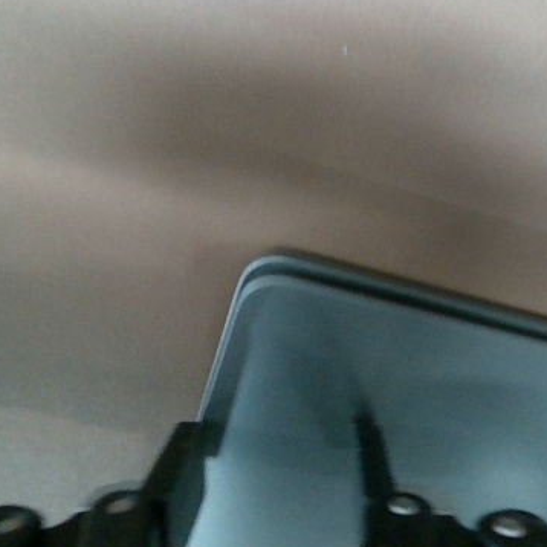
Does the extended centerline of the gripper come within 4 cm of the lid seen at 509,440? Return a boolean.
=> false
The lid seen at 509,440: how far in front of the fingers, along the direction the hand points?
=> approx. 1.2 cm
